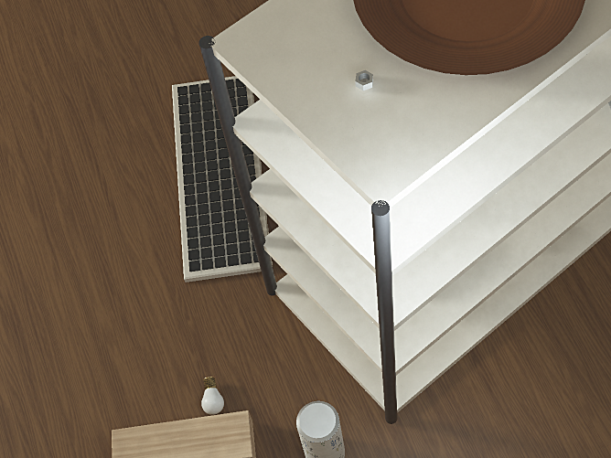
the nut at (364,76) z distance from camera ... 1.00 metres
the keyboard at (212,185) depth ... 1.61 metres
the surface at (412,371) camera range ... 1.44 metres
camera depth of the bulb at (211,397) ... 1.43 metres
